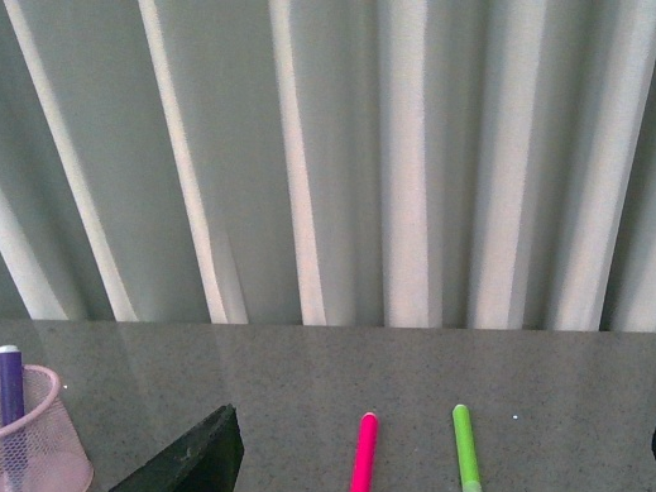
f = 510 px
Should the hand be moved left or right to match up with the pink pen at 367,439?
left

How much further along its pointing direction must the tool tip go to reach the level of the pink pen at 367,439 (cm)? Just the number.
26.1

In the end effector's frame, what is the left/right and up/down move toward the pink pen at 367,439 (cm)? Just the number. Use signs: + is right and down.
[-3.6, 26.1]

